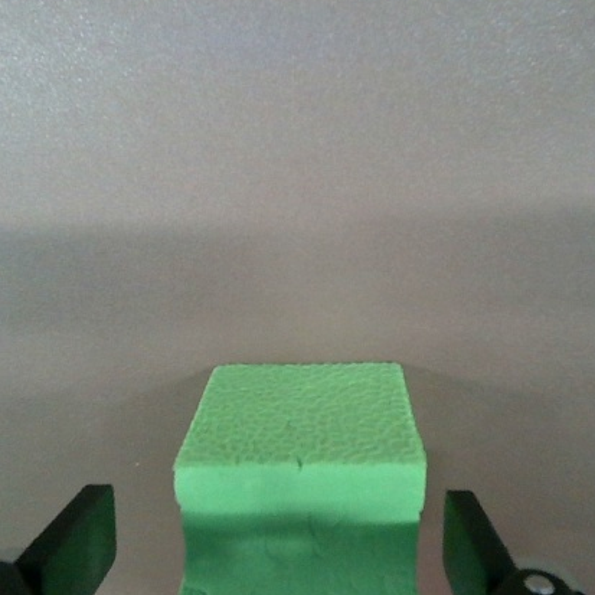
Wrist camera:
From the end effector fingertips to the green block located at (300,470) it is 4.9cm.
